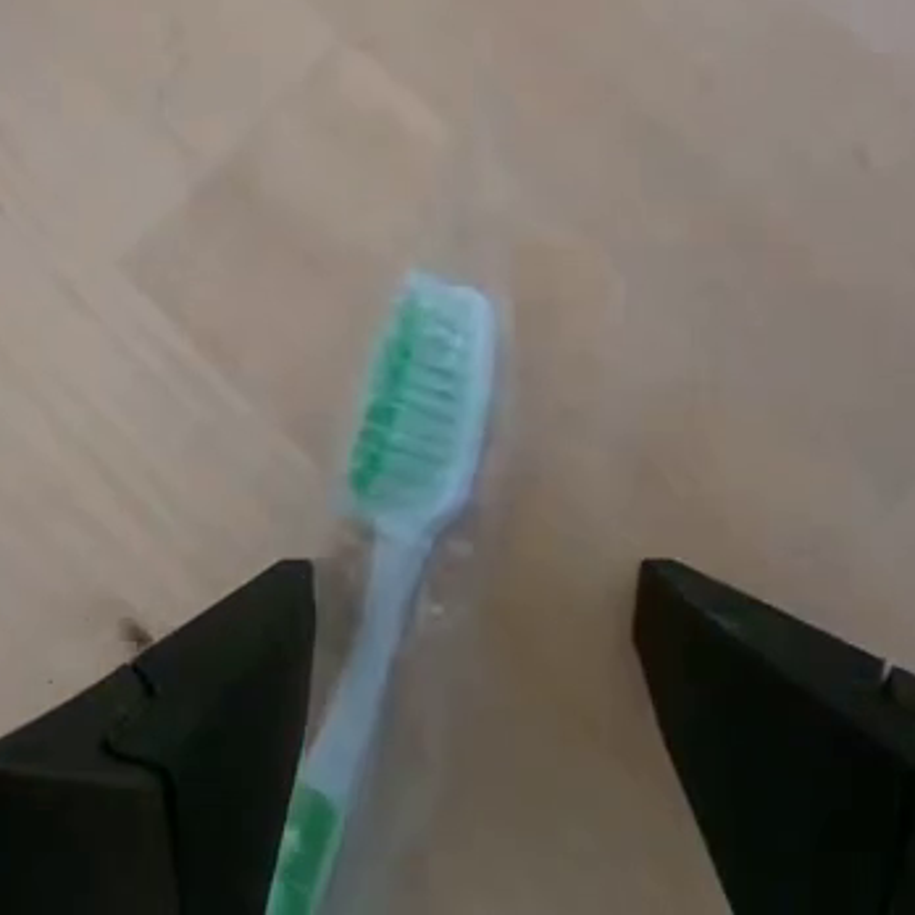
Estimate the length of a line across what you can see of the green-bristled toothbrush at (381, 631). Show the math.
True size ~ 7.7 cm
Endpoints: (339, 858), (448, 282)
Size in pixels = sqrt((448 - 339)**2 + (858 - 282)**2) = 586 px
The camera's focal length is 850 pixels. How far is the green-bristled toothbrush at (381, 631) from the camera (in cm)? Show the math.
Distance from the camera = focal length * true size / size in pixels = 850 * 7.7 / 586 = 11.2 cm
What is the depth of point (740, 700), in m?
0.08
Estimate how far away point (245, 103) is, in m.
0.12
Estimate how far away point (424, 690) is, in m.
0.11
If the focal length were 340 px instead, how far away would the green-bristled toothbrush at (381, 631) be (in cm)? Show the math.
Distance from the camera = focal length * true size / size in pixels = 340 * 7.7 / 586 = 4.5 cm
